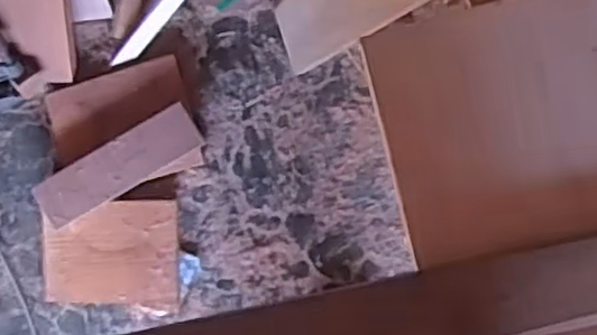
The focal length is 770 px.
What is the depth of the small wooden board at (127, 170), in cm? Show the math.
Edge pixels: (43, 215), (197, 127)
Physical span ≈ 26.2 cm
Apparent span = √((197 − 43)² + (215 − 127)²) = 177 px
Distance from the camera = focal length × physical span ÷ apparent span = 770 × 26.2 ÷ 177 = 114.0 cm
